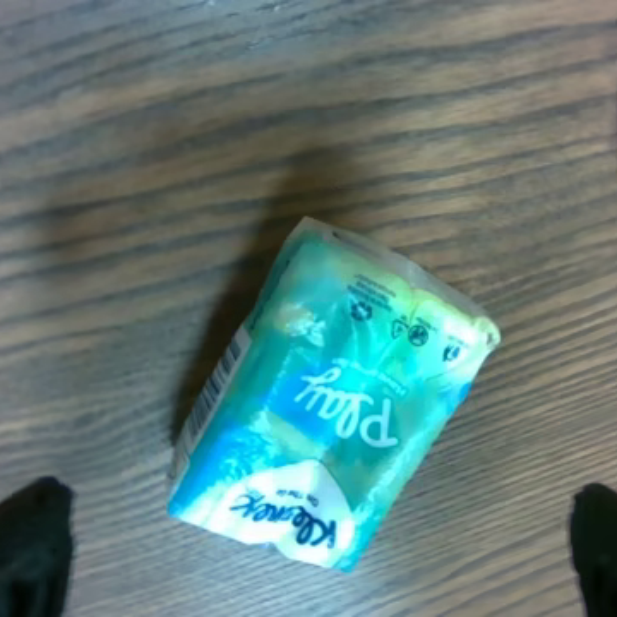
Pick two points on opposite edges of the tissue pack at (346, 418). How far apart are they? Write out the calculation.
Real span ≈ 4.8 cm
Opposite edges: (227, 352), (420, 460)
Apparent span = √((420 - 227)² + (460 - 352)²) = 221 px
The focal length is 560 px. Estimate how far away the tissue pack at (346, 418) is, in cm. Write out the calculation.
Depth = focal length · real span / apparent span = 560 · 4.8 / 221 = 12.2 cm
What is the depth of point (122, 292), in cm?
13.3
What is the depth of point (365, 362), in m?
0.109
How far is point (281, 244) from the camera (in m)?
0.136
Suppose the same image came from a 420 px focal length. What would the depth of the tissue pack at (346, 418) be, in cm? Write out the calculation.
Depth = focal length · real span / apparent span = 420 · 4.8 / 221 = 9.1 cm
